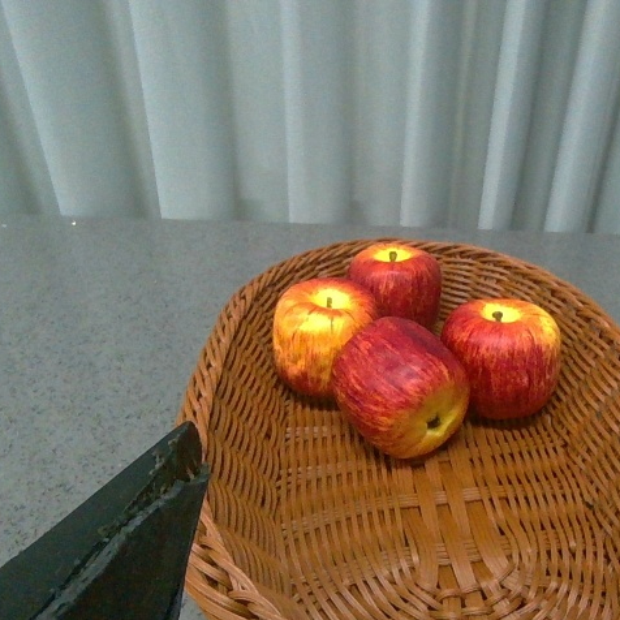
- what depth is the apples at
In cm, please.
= 26.9
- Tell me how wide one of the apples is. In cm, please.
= 7.3
